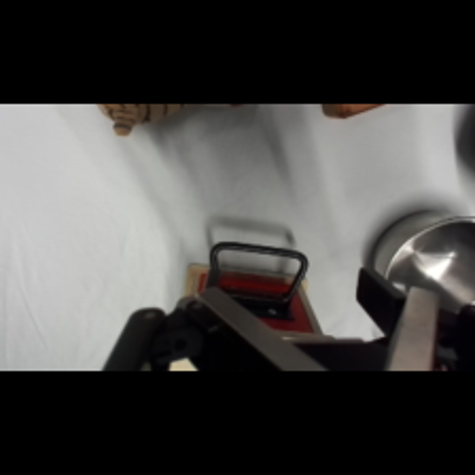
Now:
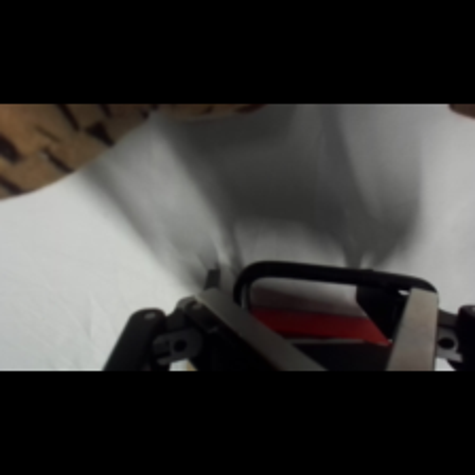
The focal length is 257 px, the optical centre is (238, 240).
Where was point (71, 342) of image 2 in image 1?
[106, 260]
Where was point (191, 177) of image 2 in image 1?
[203, 141]
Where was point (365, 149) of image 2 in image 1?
[286, 132]
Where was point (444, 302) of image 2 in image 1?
[341, 230]
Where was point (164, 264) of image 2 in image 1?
[181, 195]
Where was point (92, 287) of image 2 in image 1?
[133, 211]
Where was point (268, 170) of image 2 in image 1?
[241, 140]
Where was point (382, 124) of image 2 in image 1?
[292, 121]
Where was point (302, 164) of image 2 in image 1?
[257, 138]
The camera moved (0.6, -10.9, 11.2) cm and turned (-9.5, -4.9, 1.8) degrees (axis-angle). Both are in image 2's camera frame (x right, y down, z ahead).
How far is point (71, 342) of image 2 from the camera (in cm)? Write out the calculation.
Same point in image 1: (106, 260)
Lens distortion: small
With the camera's turn undone = (106, 260) rotated by (9.5, 4.9, -1.8) degrees = (133, 221)
Parallax in y = 221 - 342 = -121 px
Pixels from centre = 221 - 240 = -19 px
Depth = (focal length × move down - pixels from centre × move ahead) / parallax = (257 × (-10.9) - (-19) × 11.2) / (-121) = (-2801.3 - (-212.8)) / (-121) = -2588.5 / (-121) = 21.4 cm
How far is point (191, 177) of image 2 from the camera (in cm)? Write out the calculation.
Same point in image 1: (203, 141)
Lens distortion: small
With the camera's turn undone = (203, 141) rotated by (9.5, 4.9, -1.8) degrees = (219, 90)
Parallax in y = 90 - 177 = -87 px
Pixels from centre = 90 - 240 = -150 px
Depth = (focal length × move down - pixels from centre × move ahead) / parallax = (257 × (-10.9) - (-150) × 11.2) / (-87) = (-2801.3 - (-1680)) / (-87) = -1121.3 / (-87) = 12.9 cm
